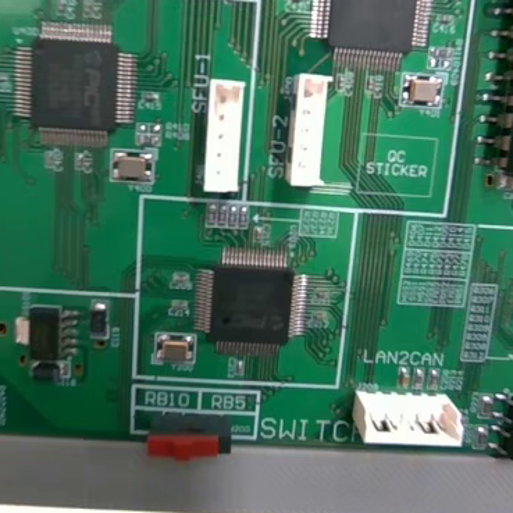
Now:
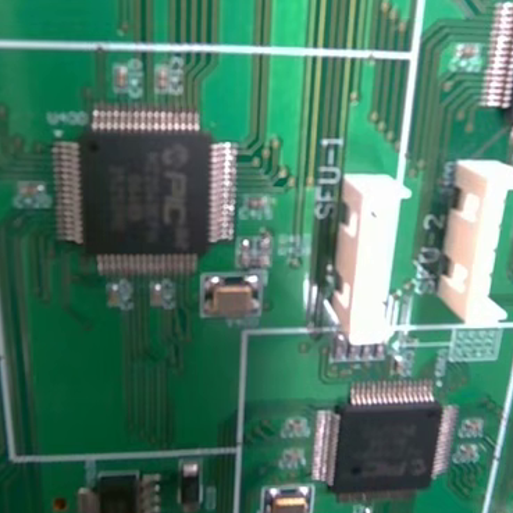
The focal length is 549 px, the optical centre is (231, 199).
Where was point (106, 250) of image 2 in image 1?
[45, 124]
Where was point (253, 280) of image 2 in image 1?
[148, 156]
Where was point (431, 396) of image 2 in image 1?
[285, 264]
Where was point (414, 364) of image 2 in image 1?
[272, 236]
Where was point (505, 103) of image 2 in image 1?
[324, 34]
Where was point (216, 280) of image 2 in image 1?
[121, 153]
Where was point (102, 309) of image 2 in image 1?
[41, 170]
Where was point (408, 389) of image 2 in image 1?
[267, 256]
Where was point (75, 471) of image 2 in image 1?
[15, 301]
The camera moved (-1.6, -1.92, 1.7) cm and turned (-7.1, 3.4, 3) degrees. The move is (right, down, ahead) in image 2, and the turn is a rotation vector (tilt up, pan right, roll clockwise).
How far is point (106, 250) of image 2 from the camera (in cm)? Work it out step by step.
Match in image 1: (45, 124)
Lens distortion: small
Corrected for the turn = (45, 124) rotated by (7.1, -3.4, -3) degrees = (-3, 62)
Parallax in y = 62 − 250 = -188 px
Pixels from centre = 62 − 199 = -137 px
Depth = (focal length × move down − pixels from centre × move ahead) / parallax = (549 × (-1.92) − (-137) × 1.7) / (-188) = (-1054.08 − (-232.9)) / (-188) = -821.18 / (-188) = 4.4 cm
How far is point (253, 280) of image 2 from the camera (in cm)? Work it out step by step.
Match in image 1: (148, 156)
Lens distortion: small
Corrected for the turn = (148, 156) rotated by (7.1, -3.4, -3) degrees = (109, 91)
Parallax in y = 91 − 280 = -189 px
Pixels from centre = 91 − 199 = -108 px
Depth = (focal length × move down − pixels from centre × move ahead) / parallax = (549 × (-1.92) − (-108) × 1.7) / (-189) = (-1054.08 − (-183.6)) / (-189) = -870.48 / (-189) = 4.6 cm
